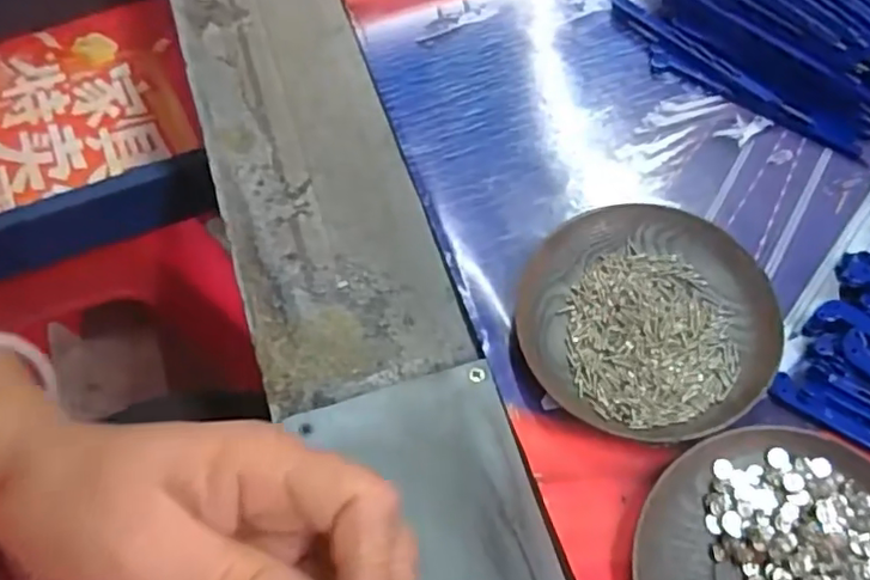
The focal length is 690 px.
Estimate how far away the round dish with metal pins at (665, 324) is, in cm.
31.9
